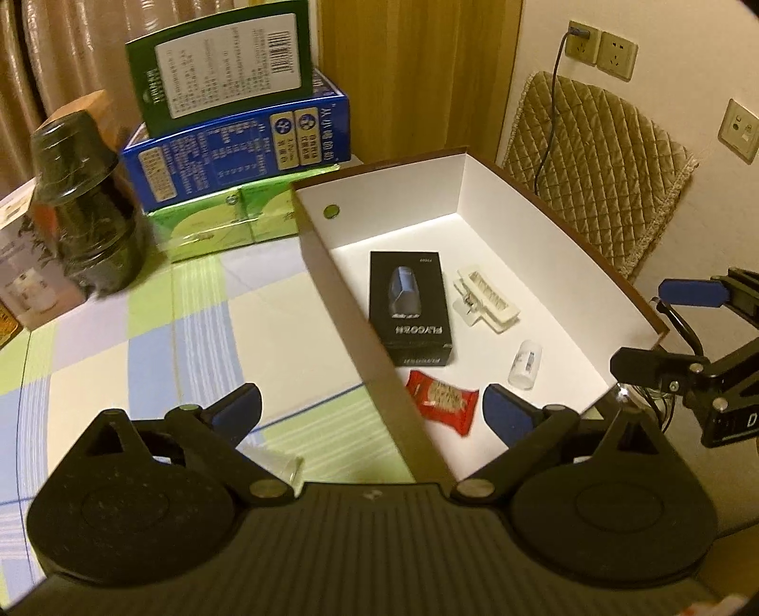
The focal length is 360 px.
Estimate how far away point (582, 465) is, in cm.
6.0
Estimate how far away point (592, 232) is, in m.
0.647
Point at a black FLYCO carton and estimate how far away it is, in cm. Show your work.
Position in the image: (410, 308)
Opposite edges: (369, 308), (447, 308)
Size in the image = 447 - 369 = 78 px
Real size ≈ 7.8 cm
Distance = focal length * real size / size in the image = 360 * 7.8 / 78 = 36.0 cm
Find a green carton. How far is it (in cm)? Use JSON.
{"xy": [223, 67], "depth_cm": 29.6}
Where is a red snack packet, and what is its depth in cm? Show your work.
Position in the image: (443, 400)
Opposite edges: (433, 421), (446, 383)
Size in the image = sqrt((446 - 433)^2 + (421 - 383)^2) = 40 px
Real size ≈ 3.7 cm
Distance = focal length * real size / size in the image = 360 * 3.7 / 40 = 33.3 cm
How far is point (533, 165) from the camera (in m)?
0.723
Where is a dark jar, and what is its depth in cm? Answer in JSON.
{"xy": [85, 208], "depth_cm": 32.1}
